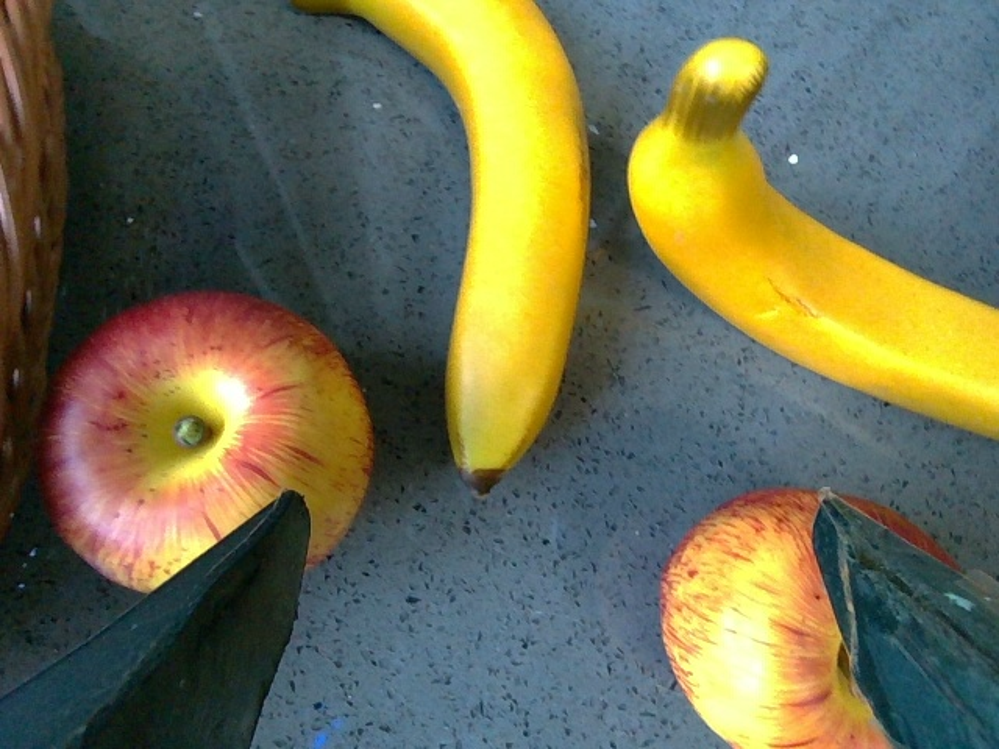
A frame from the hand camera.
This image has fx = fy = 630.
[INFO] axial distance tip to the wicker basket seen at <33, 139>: 7 centimetres
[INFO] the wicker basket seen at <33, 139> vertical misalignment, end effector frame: 5 centimetres up
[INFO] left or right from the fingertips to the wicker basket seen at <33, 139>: Left
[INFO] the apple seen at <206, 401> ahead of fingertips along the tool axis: 4 centimetres
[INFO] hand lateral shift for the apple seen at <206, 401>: 7 centimetres to the left
